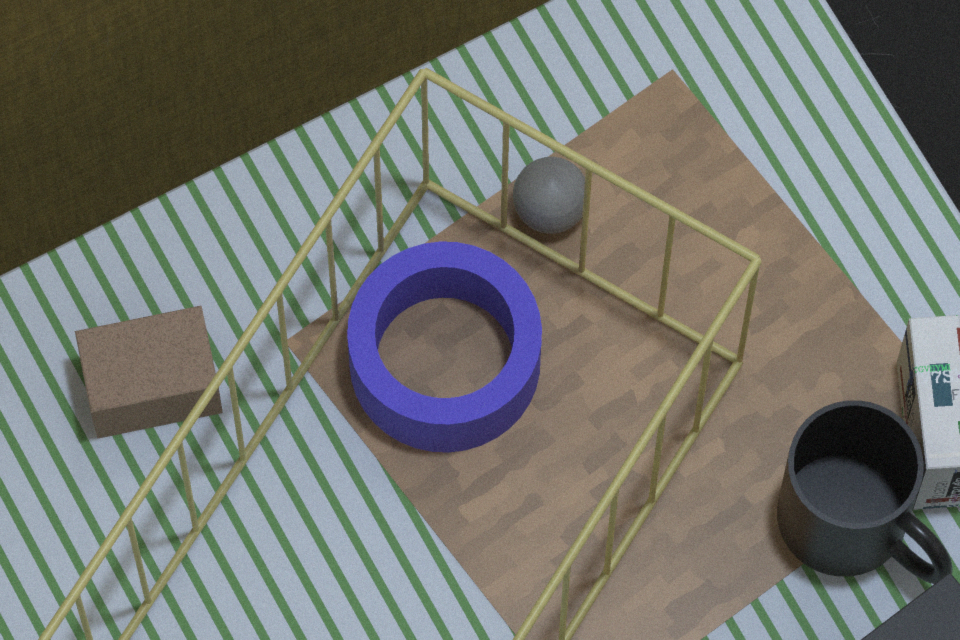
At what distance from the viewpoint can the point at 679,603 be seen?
2339 millimetres

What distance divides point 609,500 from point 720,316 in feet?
0.38

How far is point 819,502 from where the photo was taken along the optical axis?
2355mm

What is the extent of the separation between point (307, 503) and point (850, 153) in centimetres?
36.8

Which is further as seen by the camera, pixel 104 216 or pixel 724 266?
pixel 104 216

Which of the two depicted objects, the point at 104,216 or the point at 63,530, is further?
the point at 104,216

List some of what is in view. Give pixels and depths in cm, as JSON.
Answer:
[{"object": "box", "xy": [933, 404], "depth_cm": 230.3}]

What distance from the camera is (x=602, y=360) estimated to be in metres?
2.39

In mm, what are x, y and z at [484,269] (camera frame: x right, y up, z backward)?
(2, 28, -2354)

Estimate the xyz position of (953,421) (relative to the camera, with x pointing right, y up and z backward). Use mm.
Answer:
(253, -54, -2300)

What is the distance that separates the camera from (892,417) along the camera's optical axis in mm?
2285

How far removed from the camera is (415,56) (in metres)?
2.84

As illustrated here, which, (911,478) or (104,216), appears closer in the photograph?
(911,478)

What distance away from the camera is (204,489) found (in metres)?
2.36

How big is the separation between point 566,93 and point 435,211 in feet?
0.34

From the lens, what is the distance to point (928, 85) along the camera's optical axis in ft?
11.14

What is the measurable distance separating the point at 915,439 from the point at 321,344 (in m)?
0.34

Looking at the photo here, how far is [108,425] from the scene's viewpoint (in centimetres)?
235.4
